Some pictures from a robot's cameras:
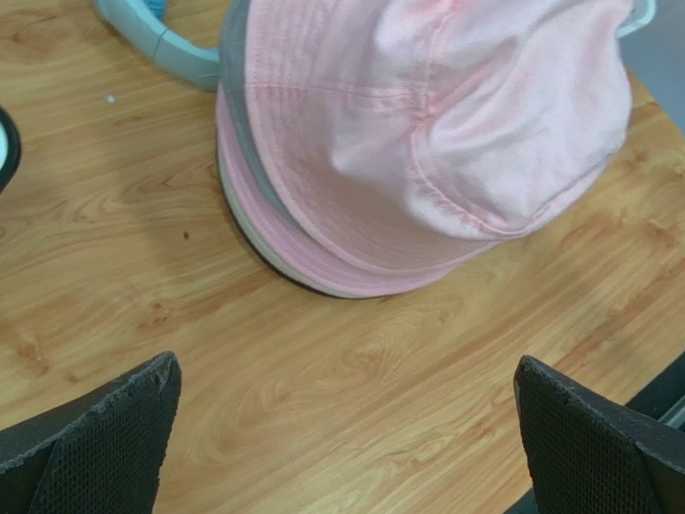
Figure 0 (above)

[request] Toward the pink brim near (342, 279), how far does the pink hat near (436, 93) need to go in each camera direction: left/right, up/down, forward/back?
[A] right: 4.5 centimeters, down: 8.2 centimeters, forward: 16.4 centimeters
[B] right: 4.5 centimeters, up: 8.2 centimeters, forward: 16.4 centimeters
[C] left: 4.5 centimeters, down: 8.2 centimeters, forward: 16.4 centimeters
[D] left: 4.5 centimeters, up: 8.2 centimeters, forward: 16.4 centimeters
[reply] C
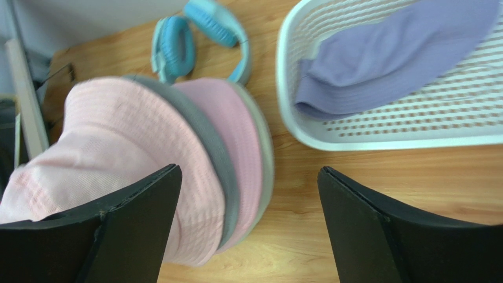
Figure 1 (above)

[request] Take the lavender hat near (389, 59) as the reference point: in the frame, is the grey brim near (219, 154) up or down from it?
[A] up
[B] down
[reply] B
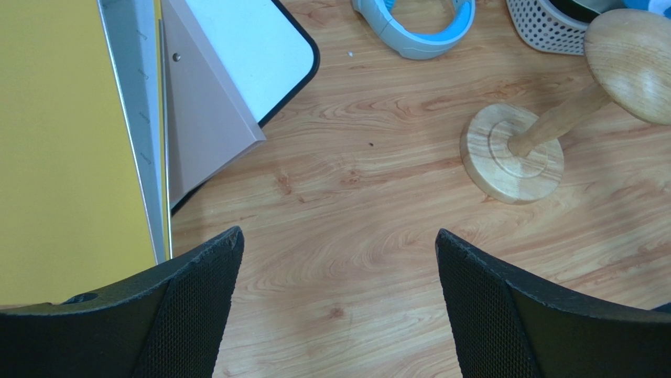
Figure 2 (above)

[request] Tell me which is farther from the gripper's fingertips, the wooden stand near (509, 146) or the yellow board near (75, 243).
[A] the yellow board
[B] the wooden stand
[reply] B
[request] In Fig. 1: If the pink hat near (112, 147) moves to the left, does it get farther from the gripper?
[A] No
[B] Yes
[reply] B
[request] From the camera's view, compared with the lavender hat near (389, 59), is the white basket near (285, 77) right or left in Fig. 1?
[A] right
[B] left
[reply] B
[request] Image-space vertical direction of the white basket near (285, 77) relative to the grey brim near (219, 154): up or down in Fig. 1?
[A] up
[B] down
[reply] A
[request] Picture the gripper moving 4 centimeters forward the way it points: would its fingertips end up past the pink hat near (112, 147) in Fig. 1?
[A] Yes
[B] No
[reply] B
